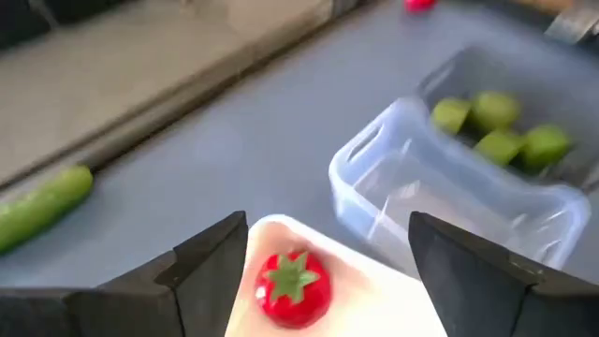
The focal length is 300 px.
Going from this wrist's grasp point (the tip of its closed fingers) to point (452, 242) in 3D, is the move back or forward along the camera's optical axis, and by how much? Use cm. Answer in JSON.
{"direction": "back", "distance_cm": 3.0}

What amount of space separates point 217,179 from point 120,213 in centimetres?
12.1

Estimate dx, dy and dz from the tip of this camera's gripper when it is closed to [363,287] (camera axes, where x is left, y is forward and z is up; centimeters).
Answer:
(-5.0, 18.4, -9.4)

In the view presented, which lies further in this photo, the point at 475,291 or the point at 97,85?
the point at 97,85

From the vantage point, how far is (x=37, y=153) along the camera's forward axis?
159.4cm

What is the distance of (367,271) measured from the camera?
26.3 centimetres

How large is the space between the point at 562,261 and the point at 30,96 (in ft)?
8.178

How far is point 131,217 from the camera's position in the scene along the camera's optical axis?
1.176 feet

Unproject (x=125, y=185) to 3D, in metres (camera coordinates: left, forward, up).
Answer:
(0.224, 0.383, -0.018)

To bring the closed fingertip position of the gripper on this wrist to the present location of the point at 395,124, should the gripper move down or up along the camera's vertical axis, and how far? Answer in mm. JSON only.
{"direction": "up", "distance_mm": 75}

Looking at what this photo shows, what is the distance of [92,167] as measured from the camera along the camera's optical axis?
1.300 feet

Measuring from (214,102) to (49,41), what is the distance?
2.466m

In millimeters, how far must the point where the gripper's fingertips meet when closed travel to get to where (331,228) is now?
235

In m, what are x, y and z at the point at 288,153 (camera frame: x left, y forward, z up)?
(0.018, 0.402, 0.025)

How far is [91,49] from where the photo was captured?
2.045 m

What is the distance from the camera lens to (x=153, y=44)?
204.8 cm

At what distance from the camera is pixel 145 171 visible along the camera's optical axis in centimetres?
39.4

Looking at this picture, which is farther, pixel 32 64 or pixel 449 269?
pixel 32 64

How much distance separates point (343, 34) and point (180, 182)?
0.380 meters

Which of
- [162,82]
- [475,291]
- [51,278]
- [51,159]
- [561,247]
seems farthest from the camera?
[162,82]

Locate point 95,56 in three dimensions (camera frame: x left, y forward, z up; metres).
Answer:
(1.376, 2.001, 0.768)

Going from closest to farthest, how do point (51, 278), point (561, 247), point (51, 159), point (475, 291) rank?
point (475, 291)
point (561, 247)
point (51, 278)
point (51, 159)

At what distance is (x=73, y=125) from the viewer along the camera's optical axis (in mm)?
1687

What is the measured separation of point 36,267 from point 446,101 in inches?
20.47

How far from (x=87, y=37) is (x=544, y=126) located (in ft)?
8.767

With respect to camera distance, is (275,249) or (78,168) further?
(78,168)

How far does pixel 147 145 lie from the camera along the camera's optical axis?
420mm
